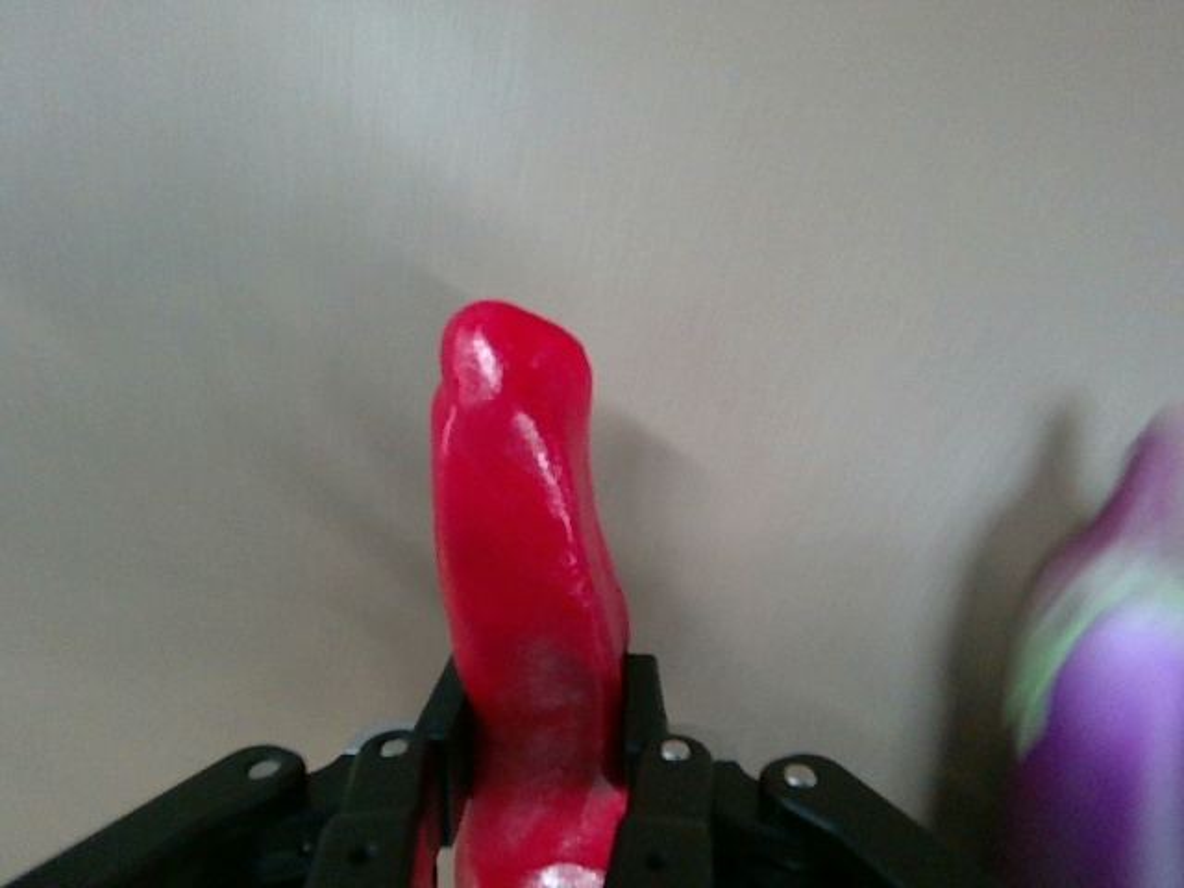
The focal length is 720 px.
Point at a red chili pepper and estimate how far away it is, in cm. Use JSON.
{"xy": [531, 591], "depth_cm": 12.1}
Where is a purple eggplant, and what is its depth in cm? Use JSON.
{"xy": [1096, 694], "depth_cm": 14.6}
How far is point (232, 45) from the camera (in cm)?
17.7
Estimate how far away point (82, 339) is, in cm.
18.7
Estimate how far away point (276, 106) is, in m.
0.177
